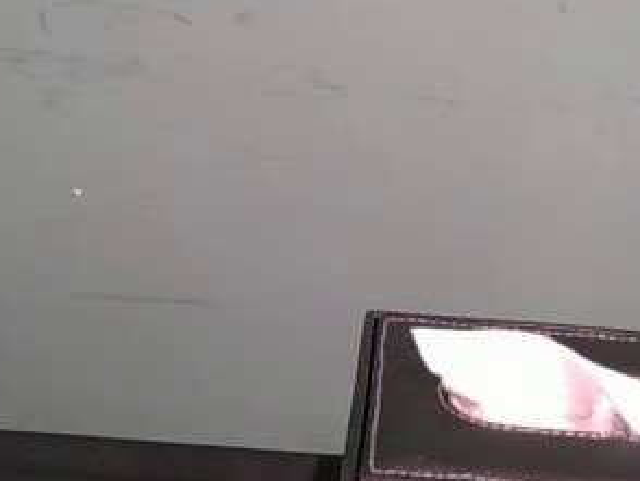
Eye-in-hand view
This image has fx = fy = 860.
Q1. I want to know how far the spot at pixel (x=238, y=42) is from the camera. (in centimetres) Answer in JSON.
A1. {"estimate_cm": 61.3}

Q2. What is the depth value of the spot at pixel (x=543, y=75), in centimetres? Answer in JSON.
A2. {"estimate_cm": 59.6}

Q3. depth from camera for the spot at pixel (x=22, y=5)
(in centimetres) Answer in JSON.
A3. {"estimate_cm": 62.1}

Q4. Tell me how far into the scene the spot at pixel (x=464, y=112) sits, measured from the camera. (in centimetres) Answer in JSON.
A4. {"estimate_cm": 61.2}

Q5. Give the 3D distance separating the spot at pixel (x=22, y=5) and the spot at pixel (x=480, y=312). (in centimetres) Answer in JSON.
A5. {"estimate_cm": 40.5}

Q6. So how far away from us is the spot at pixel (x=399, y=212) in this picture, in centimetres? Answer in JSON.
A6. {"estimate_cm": 64.3}

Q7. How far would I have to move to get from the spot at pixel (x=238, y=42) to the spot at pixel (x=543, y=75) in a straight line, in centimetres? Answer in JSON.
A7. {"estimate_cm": 21.2}

